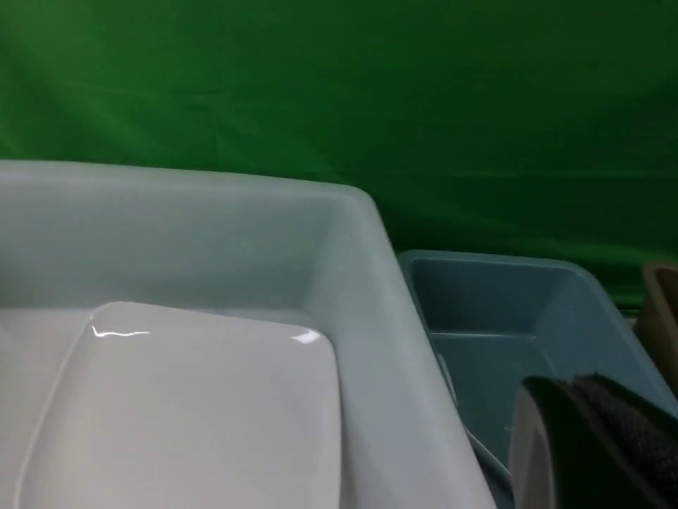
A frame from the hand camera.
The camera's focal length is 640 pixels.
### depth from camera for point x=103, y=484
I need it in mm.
474 millimetres.

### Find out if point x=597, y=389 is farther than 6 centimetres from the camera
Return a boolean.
True

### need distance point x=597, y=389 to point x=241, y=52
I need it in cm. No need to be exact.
45 centimetres.

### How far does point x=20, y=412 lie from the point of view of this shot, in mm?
508 millimetres.

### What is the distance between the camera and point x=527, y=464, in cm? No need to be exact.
10 centimetres.

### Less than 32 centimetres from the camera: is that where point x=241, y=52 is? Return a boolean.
False

